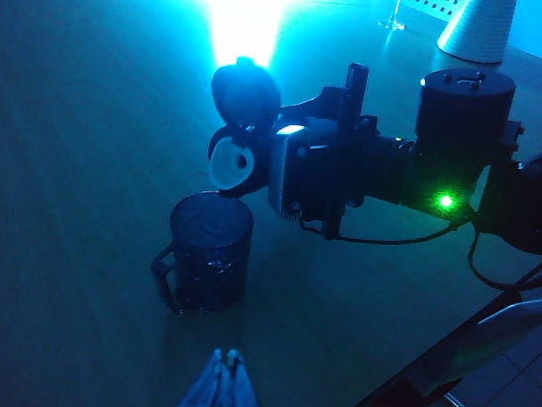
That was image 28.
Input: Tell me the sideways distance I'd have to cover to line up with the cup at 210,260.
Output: My estimate is 41 mm to the left.
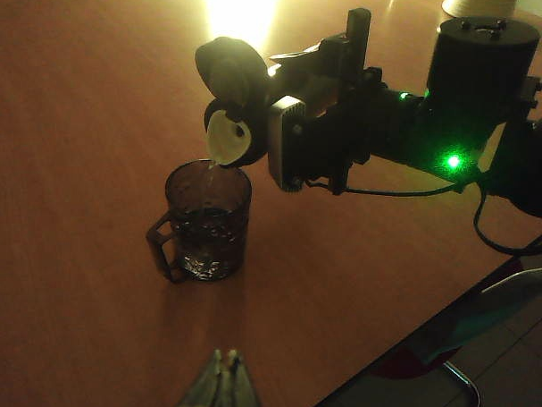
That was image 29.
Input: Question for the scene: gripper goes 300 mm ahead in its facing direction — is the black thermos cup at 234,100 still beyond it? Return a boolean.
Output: false
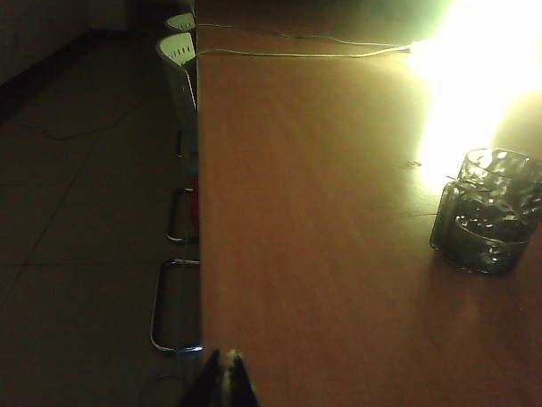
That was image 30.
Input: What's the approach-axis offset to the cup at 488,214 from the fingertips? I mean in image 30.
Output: About 239 mm along the axis.
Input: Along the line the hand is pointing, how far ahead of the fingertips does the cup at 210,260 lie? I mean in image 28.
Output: Roughly 230 mm.
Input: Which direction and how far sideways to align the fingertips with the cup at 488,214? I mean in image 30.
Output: 200 mm to the right, roughly.
